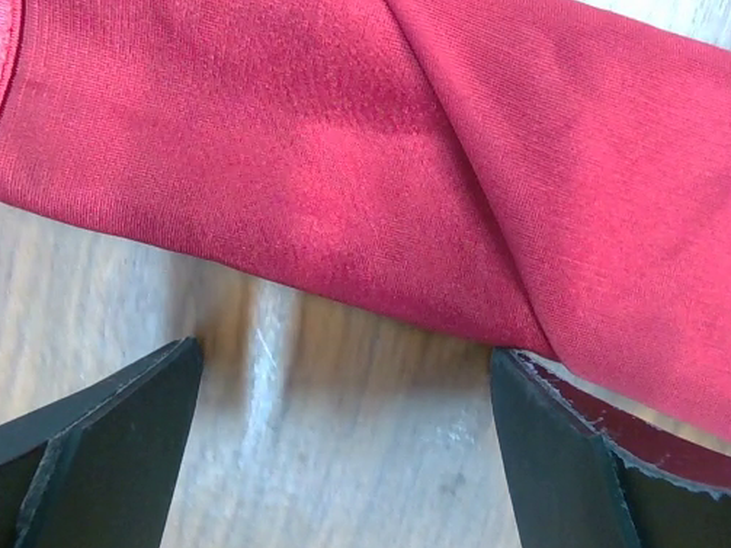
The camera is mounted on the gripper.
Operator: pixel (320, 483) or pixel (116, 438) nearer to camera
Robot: pixel (116, 438)
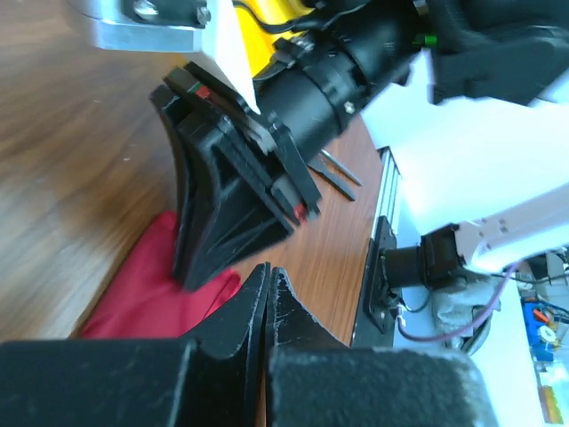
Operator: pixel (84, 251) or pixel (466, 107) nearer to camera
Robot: pixel (84, 251)
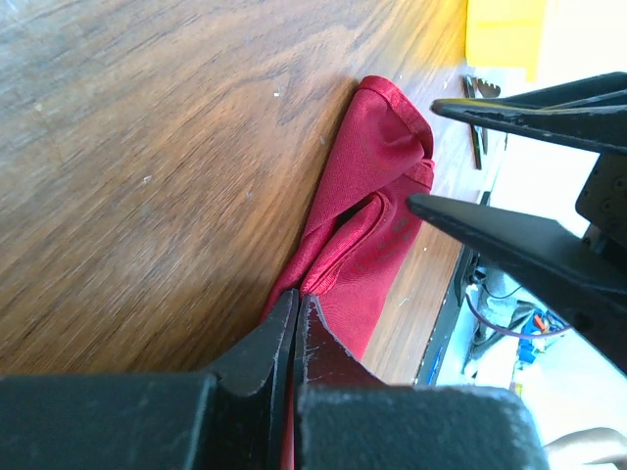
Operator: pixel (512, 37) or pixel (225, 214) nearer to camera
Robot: pixel (225, 214)
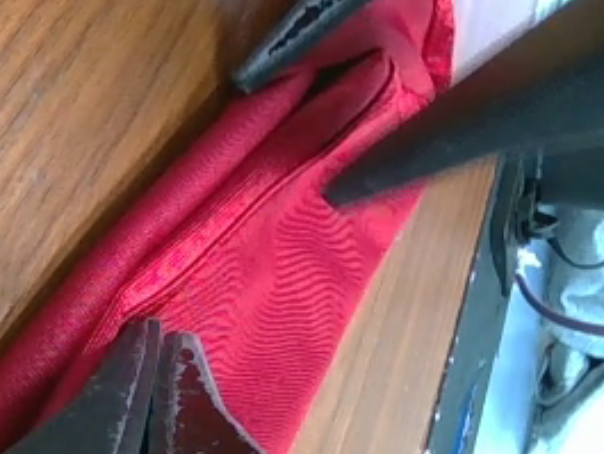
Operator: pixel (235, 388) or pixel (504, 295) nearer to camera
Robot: pixel (235, 388)
